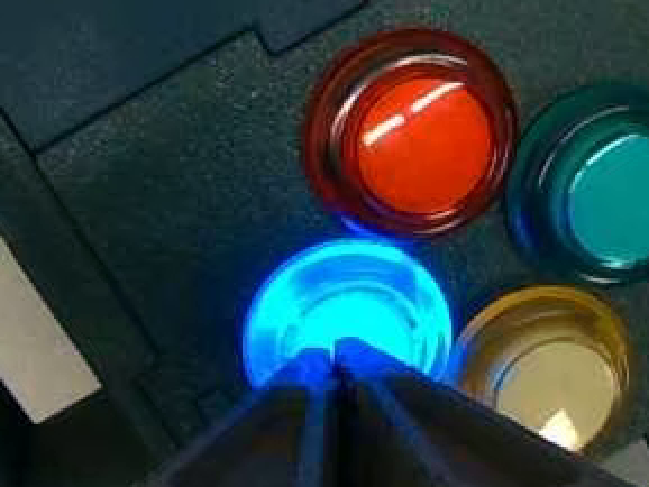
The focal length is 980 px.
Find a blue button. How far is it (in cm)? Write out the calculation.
Pixel: (346, 308)
Opposite edges: (247, 313), (447, 303)
Span in the image = √((447 - 247)² + (313 - 303)²) = 200 px
Real span ≈ 3.1 cm
Distance = focal length · real span / span in the image = 980 · 3.1 / 200 = 15.2 cm
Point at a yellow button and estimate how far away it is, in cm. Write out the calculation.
Pixel: (542, 364)
Opposite edges: (477, 314), (627, 399)
Span in the image = √((627 - 477)² + (399 - 314)²) = 172 px
Real span ≈ 2.9 cm
Distance = focal length · real span / span in the image = 980 · 2.9 / 172 = 16.5 cm
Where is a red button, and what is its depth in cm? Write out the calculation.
Pixel: (412, 135)
Opposite edges: (306, 105), (511, 156)
Span in the image = √((511 - 306)² + (156 - 105)²) = 211 px
Real span ≈ 3.2 cm
Distance = focal length · real span / span in the image = 980 · 3.2 / 211 = 14.9 cm
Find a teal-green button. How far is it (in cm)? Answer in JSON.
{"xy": [607, 187], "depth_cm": 14.6}
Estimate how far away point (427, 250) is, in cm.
15.4
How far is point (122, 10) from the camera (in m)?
0.138
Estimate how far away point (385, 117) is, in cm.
13.9
